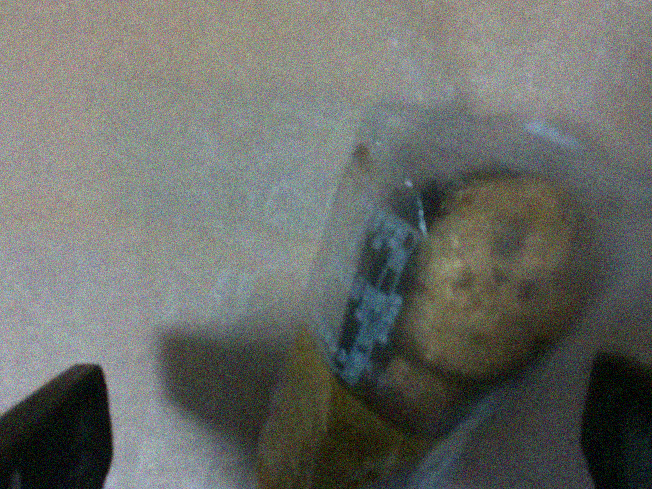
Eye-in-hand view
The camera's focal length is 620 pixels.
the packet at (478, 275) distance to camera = 9.9 centimeters.
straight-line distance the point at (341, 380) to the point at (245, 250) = 3.8 centimeters.
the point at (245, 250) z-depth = 13.0 centimeters.
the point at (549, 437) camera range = 14.4 centimeters.
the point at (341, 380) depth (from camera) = 10.6 centimeters.
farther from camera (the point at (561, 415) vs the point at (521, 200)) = The point at (561, 415).
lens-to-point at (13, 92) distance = 12.0 centimeters.
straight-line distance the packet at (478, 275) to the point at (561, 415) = 6.1 centimeters.
